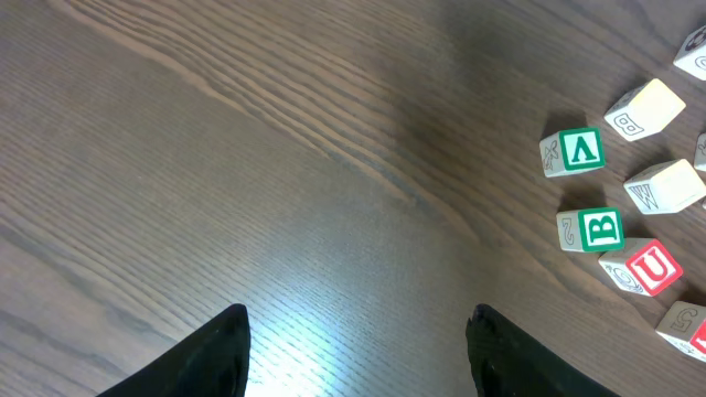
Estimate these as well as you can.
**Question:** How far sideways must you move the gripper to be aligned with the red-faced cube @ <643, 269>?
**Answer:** Right by 20.4 cm.

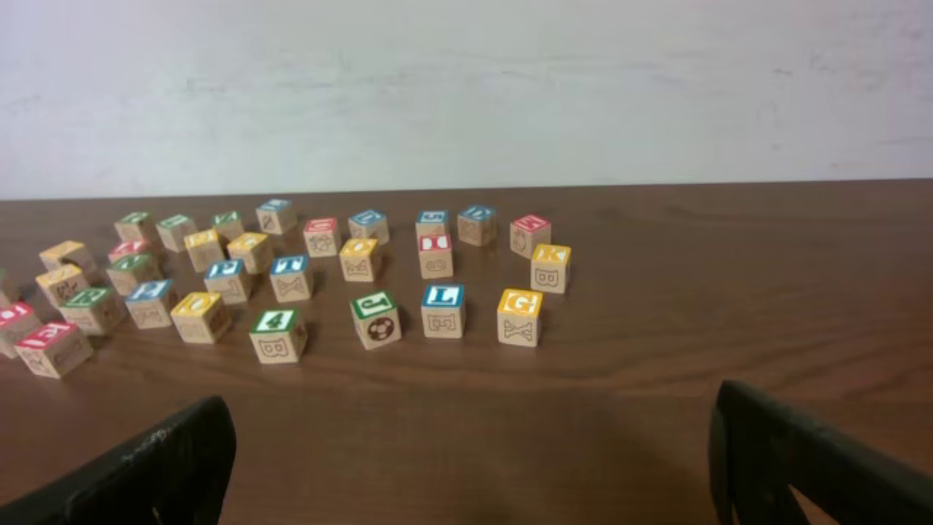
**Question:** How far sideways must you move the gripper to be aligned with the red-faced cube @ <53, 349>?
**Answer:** Left by 30.8 cm.

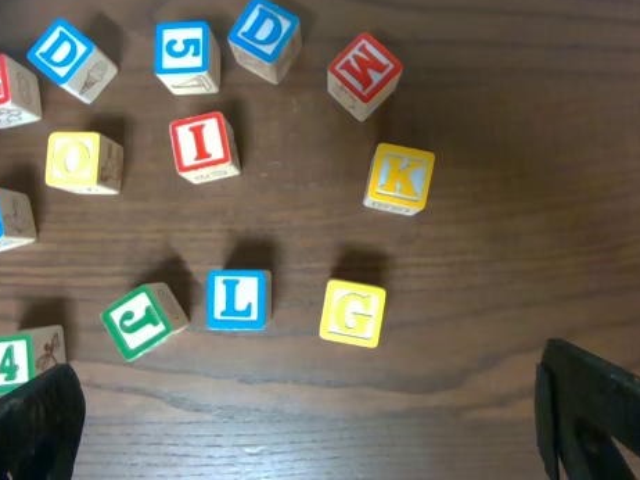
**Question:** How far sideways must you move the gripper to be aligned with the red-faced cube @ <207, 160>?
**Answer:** Left by 4.9 cm.

